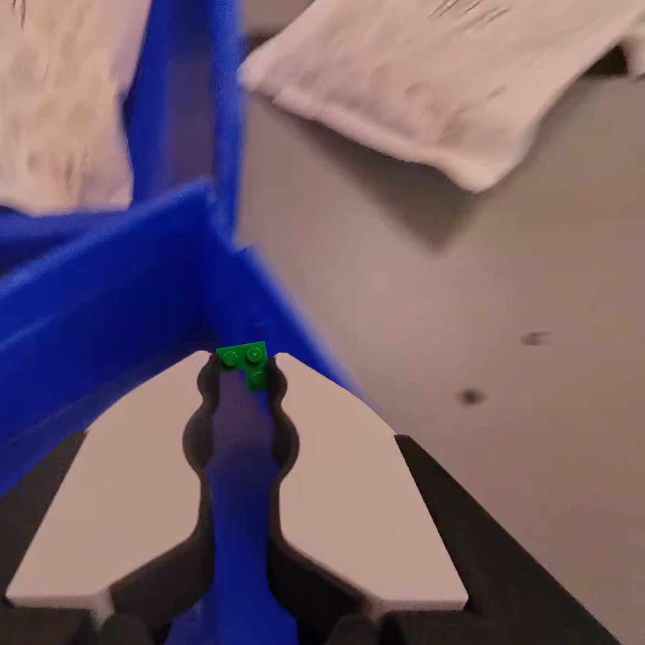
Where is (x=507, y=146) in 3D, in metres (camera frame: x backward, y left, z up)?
(-0.275, -0.093, 0.090)

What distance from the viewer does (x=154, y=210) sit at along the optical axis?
0.546ft

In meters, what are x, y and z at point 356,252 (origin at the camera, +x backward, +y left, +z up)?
(-0.294, -0.017, 0.041)

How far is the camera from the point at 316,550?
6.6cm

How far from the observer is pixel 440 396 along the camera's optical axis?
0.872 ft

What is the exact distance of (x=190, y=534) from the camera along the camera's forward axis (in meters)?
0.064

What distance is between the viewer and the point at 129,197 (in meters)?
0.258

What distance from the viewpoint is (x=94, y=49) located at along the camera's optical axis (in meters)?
0.252

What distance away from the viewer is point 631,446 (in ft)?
0.887

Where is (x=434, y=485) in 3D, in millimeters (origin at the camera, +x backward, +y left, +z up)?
(-84, -20, -31)

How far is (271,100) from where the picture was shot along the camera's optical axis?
1.079 ft

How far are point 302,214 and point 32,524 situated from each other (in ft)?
0.852

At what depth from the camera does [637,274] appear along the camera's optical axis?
31.4 cm

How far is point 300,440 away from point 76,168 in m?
0.227
